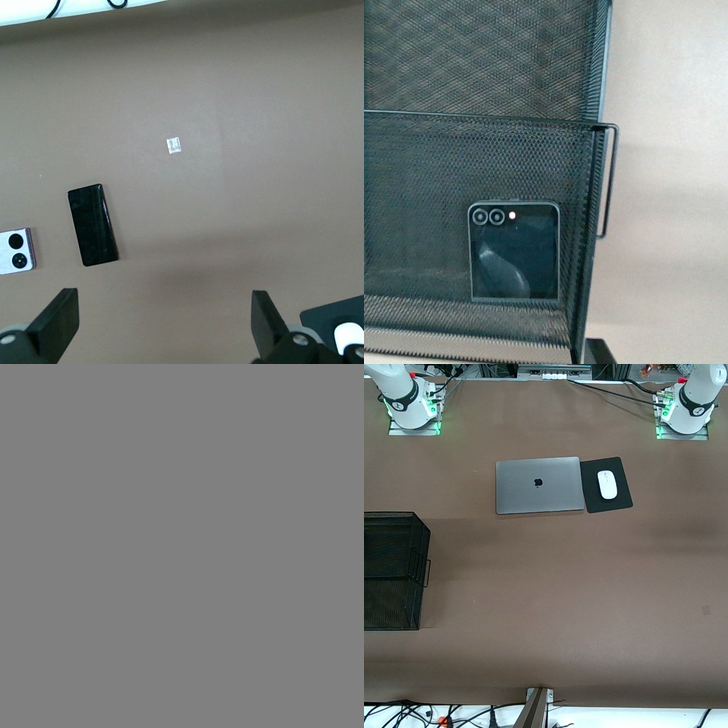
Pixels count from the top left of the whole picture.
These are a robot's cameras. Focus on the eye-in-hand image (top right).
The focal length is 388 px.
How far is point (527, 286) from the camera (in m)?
0.310
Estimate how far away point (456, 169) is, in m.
0.432
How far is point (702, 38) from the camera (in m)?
0.387
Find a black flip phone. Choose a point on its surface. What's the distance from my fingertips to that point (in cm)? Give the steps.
Where the fingertips would meet: at (473, 347), depth ≈ 16.4 cm
Black flip phone: at (513, 251), depth ≈ 30.5 cm
Ahead = object depth − fingertip depth = 30.5 − 16.4 = 14.1 cm
Right of the fingertips ≈ 2.2 cm
Down from the fingertips ≈ -2.4 cm
Distance = √(ahead² + right² + down²) = √(14.1² + 2.2² + (-2.4)²) = 14.5 cm
